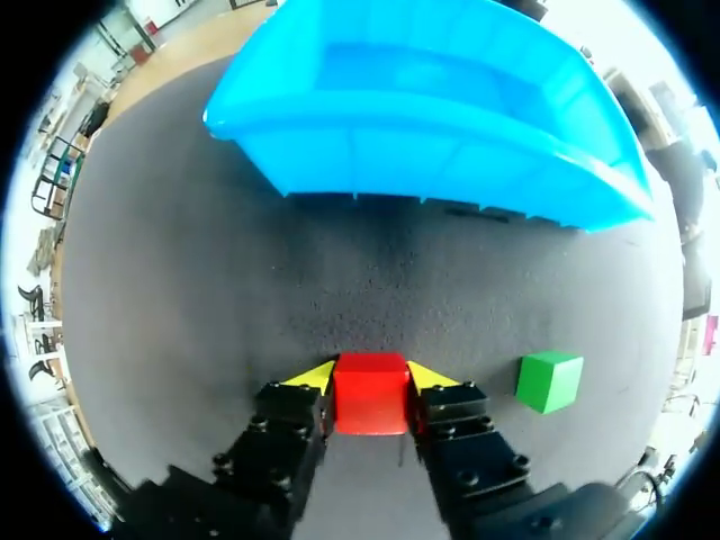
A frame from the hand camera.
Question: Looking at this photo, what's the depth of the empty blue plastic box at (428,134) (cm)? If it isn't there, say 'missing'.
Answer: 5.8 cm

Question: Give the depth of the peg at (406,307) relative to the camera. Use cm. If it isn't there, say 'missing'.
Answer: missing

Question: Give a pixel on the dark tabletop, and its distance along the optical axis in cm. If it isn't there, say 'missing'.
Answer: (224,281), 10.6 cm

